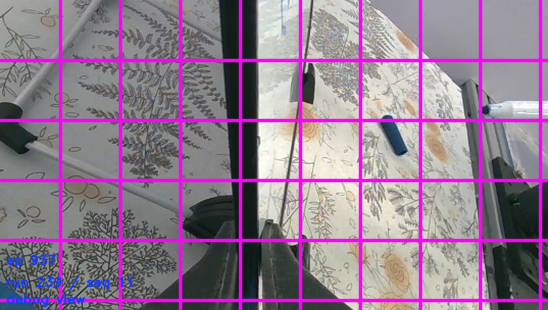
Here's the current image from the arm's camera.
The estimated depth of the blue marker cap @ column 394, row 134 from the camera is forty-four centimetres.
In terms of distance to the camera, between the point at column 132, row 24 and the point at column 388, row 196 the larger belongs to the point at column 388, row 196.
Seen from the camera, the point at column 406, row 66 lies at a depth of sixty centimetres.
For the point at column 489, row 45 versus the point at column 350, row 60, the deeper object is the point at column 489, row 45.
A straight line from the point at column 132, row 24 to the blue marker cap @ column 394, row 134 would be twenty-seven centimetres long.
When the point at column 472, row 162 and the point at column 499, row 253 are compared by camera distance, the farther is the point at column 472, row 162.
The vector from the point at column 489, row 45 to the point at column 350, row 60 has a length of thirty-five centimetres.
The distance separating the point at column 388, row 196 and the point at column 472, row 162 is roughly twenty-four centimetres.
